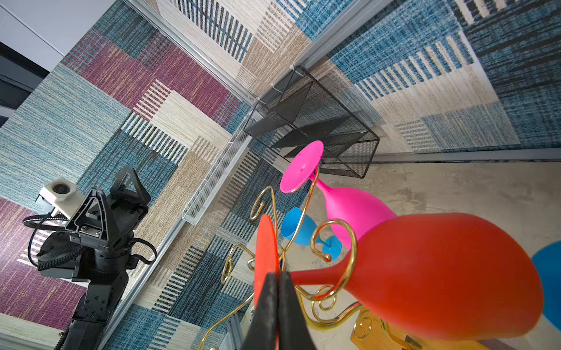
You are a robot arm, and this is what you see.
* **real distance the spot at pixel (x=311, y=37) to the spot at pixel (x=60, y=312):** 105.3 cm
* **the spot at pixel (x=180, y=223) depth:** 73.0 cm
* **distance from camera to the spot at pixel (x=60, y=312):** 63.0 cm
